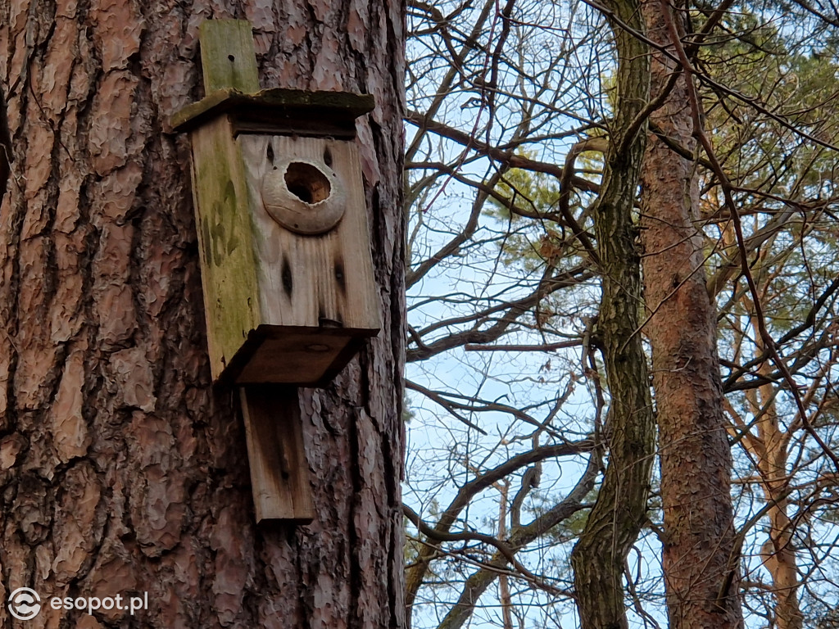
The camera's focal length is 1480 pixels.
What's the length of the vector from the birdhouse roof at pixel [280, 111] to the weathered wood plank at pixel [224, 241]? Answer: 0.17m.
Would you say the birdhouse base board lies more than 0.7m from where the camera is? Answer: Yes.
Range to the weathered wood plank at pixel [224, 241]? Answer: 1.76m.
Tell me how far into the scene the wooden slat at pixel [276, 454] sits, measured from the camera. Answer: 1.77m.
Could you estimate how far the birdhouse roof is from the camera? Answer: 1.80m.
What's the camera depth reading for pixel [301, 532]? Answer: 1.78m.
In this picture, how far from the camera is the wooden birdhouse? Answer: 1.76m.
